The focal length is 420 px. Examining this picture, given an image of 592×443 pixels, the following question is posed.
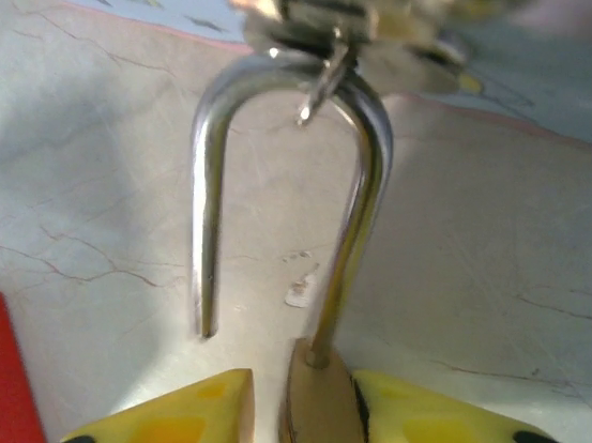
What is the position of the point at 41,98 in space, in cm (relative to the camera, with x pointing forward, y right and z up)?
(10.3, -6.2, 3.0)

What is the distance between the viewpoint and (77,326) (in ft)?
0.366

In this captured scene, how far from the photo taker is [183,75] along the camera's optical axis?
0.093m

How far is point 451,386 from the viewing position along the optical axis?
0.291 ft

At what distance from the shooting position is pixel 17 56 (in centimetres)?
10.2

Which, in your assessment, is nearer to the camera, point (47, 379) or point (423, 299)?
point (423, 299)

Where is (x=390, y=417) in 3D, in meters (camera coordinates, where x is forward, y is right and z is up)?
(0.067, 0.015, -0.032)

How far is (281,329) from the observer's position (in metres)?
0.096

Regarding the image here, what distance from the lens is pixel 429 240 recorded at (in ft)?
0.279

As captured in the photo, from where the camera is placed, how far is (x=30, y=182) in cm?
10.8

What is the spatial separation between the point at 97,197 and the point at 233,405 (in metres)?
0.062

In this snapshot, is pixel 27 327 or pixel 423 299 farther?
pixel 27 327

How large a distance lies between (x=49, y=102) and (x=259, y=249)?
0.208 ft

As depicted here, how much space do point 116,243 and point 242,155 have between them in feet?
0.132

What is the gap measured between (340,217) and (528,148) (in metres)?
0.038

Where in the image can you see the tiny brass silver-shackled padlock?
(337, 279)

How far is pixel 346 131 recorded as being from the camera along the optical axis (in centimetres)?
8.6
